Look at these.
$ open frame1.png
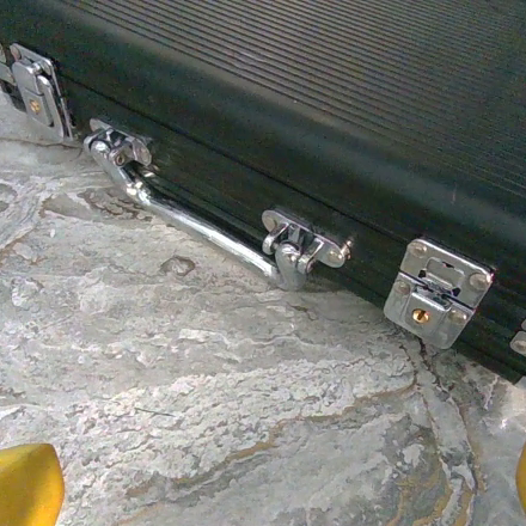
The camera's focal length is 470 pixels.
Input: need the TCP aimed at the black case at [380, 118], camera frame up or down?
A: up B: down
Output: A
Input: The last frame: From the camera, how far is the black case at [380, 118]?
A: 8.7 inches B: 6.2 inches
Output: B
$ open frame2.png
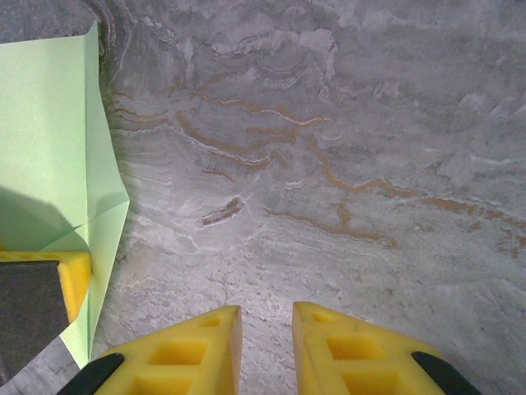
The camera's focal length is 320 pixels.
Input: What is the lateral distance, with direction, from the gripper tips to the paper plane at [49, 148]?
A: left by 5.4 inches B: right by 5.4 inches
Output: A
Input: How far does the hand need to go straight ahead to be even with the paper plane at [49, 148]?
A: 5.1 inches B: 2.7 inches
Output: A
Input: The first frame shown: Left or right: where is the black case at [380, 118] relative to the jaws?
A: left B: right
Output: B
